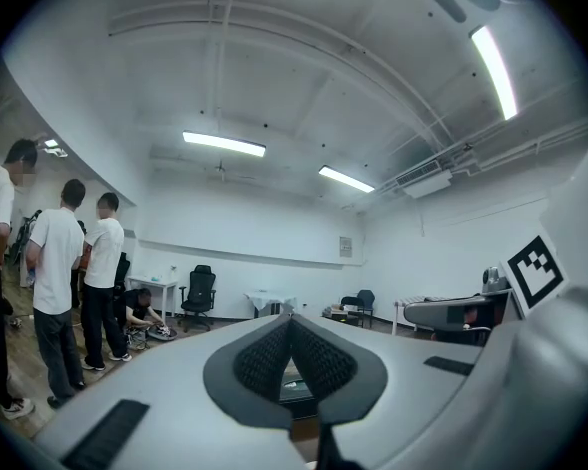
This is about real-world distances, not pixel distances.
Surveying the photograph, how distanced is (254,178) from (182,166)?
1700mm

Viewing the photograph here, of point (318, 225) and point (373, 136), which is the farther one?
point (318, 225)

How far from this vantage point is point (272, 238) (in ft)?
11.538

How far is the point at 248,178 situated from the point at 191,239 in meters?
1.885

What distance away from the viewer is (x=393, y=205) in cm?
367.9

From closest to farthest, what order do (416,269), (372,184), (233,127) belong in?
(233,127) → (416,269) → (372,184)

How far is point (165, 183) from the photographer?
108.95 inches

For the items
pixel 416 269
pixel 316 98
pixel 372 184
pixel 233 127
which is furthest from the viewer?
pixel 372 184

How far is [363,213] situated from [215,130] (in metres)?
4.532

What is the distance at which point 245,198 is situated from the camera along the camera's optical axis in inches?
135.37

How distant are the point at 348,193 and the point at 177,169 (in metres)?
4.427

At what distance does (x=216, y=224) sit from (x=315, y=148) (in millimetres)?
2606

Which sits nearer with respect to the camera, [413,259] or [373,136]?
[373,136]

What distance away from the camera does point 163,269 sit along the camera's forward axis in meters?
2.513

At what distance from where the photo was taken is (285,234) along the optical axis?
11.999 ft

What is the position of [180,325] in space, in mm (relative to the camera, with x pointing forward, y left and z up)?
(2090, 2055, -1645)

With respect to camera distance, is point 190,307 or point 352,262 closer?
point 190,307

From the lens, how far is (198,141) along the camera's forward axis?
180.3cm

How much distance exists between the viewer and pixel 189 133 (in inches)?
64.80

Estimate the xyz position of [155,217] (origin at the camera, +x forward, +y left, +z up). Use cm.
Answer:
(259.4, 302.3, 40.2)

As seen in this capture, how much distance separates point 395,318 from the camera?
2.299 meters

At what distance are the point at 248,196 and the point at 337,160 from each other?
2.175 m

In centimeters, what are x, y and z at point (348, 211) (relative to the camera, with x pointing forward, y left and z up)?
(455.4, -169.7, 73.5)
